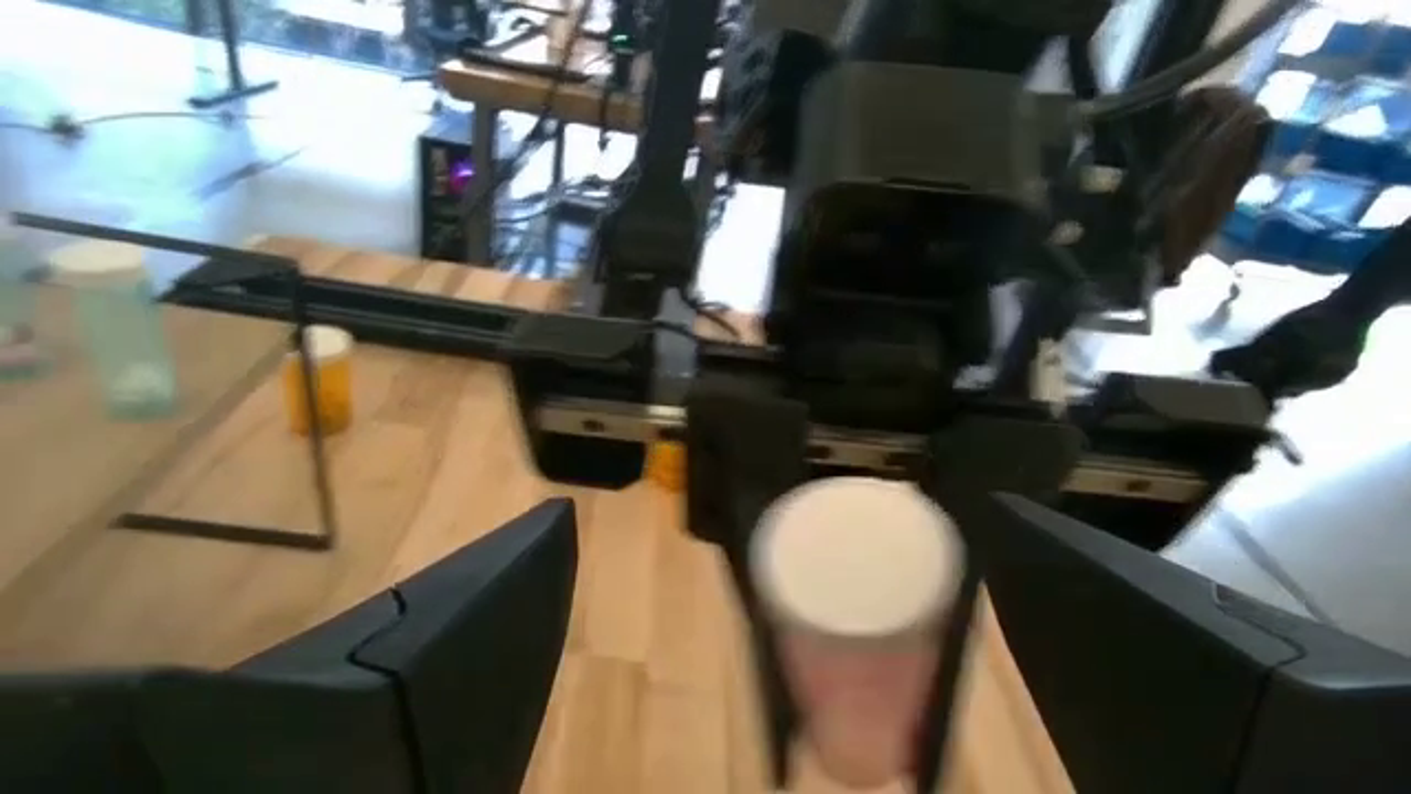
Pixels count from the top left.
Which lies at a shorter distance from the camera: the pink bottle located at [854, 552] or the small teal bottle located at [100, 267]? the pink bottle
